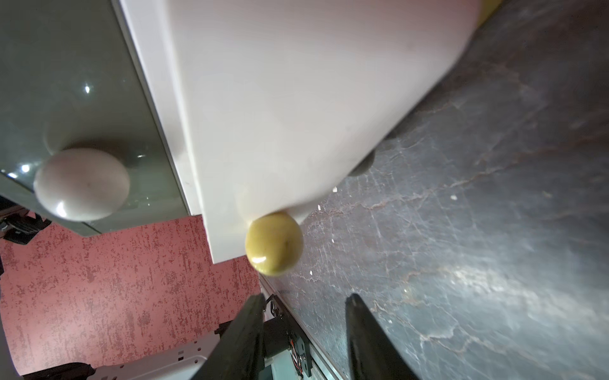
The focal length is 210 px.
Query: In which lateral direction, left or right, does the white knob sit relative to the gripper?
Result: Left.
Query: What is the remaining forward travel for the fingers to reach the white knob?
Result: Around 1 cm.
